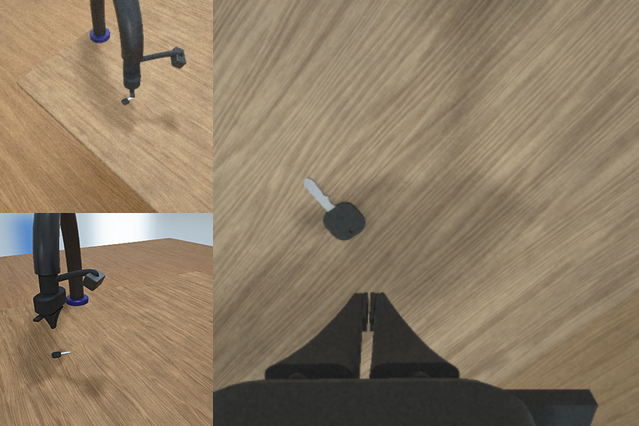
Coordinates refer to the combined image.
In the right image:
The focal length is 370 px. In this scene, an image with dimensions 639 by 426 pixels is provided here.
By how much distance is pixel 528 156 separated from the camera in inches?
9.38

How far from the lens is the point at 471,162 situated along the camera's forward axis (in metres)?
0.24

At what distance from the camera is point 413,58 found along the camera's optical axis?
20.3 cm

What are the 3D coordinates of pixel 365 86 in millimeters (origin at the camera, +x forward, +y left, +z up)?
(206, 35, 72)

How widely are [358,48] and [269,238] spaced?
0.452 ft

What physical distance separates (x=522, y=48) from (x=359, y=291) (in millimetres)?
192

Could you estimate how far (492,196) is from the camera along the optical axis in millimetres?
248

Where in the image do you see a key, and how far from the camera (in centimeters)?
(337, 214), 23.8 centimeters

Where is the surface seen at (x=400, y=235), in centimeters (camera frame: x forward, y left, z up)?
(25.5, 1.9, -1.6)

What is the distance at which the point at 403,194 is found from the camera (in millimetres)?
240

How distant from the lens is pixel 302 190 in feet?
0.76

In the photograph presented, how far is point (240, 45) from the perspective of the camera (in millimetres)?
187

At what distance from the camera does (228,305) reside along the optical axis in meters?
0.27
